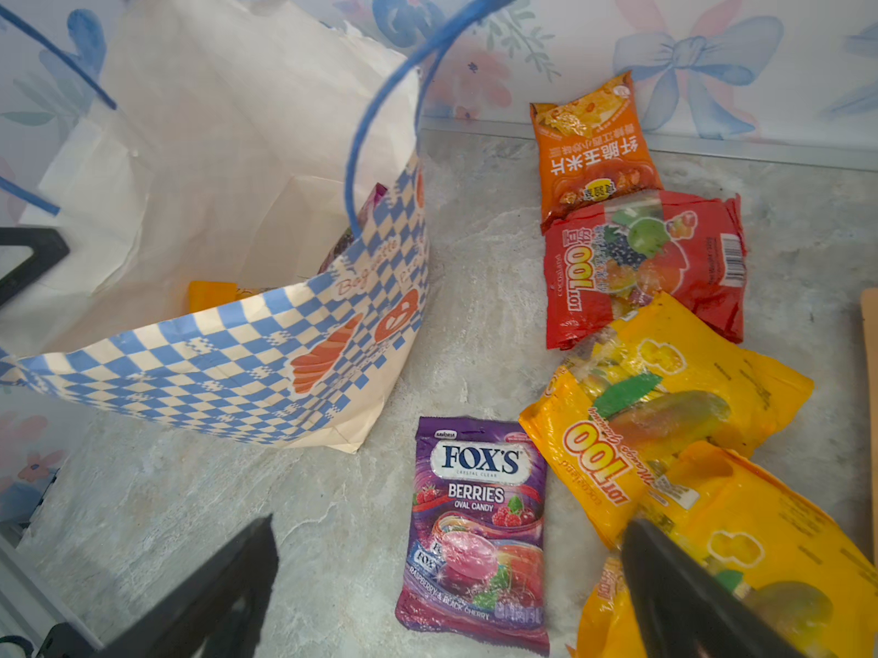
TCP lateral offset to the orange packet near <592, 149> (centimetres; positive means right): 14.7
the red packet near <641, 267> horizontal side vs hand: right
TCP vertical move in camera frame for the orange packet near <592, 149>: up
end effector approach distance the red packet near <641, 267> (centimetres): 26.5
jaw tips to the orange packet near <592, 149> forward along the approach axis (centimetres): 38.6
